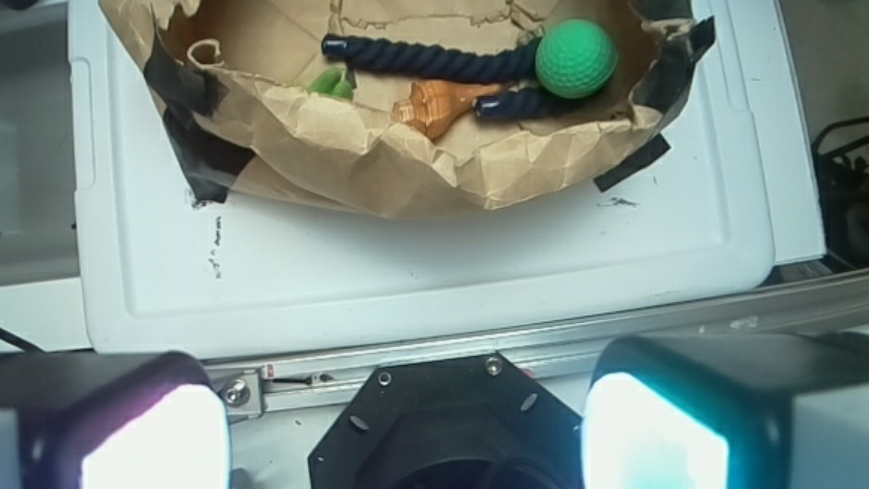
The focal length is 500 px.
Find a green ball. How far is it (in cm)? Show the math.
Position in the image: (576, 59)
Edges: (546, 88), (603, 31)
Size in the image = √((603 − 546)² + (88 − 31)²) = 81 px
Actual size ≈ 3.9 cm
Depth = focal length × actual size ÷ size in the image = 500 × 3.9 ÷ 81 = 24.1 cm
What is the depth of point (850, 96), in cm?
28.9
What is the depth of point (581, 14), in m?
0.290
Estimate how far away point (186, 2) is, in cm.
20.5
